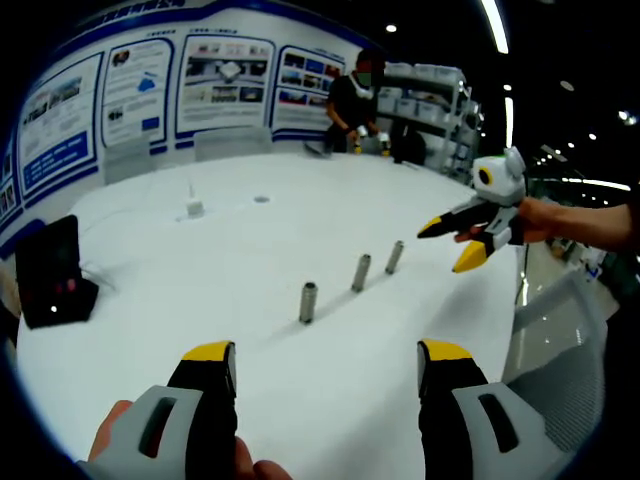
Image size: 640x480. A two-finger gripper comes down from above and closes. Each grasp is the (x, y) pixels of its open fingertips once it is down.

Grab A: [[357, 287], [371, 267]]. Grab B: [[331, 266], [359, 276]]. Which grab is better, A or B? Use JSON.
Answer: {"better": "A", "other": "finger_hits_object"}

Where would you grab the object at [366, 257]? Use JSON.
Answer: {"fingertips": [[346, 263], [376, 286]]}

